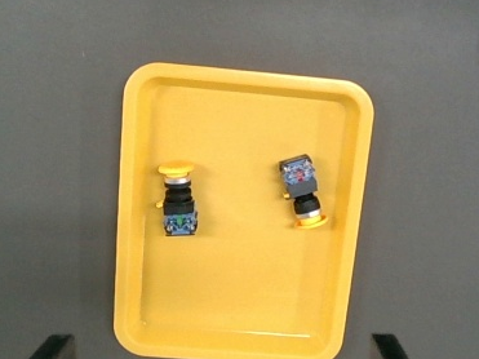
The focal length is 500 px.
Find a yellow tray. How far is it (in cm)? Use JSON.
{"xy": [252, 289], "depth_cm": 59.2}
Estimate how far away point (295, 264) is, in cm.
58.7
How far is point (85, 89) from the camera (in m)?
0.548
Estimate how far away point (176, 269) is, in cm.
58.5
